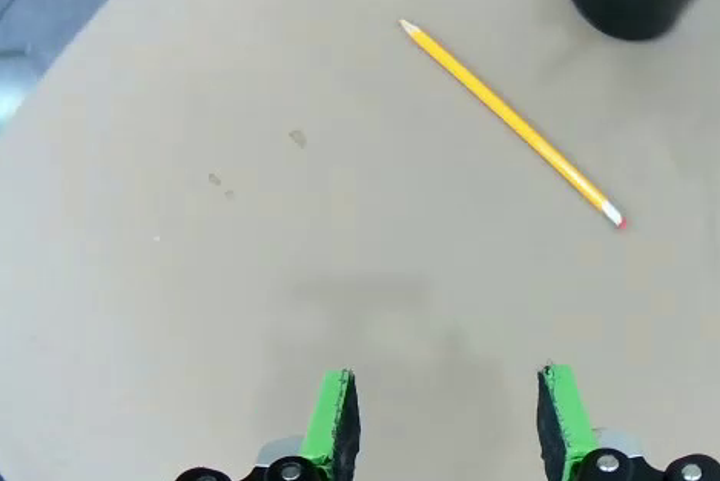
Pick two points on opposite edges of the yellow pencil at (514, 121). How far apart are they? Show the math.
Real span ≈ 17.9 cm
Opposite edges: (404, 20), (625, 224)
Span in pixels = sqrt((625 - 404)^2 + (224 - 20)^2) = 301 px
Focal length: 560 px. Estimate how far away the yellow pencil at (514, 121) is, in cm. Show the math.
Depth = focal length * real span / span in pixels = 560 * 17.9 / 301 = 33.3 cm
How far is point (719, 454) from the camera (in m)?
0.31
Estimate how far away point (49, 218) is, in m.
0.33
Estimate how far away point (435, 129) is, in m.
0.32
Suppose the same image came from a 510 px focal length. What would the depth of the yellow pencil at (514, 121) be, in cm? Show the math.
Depth = focal length * real span / span in pixels = 510 * 17.9 / 301 = 30.3 cm
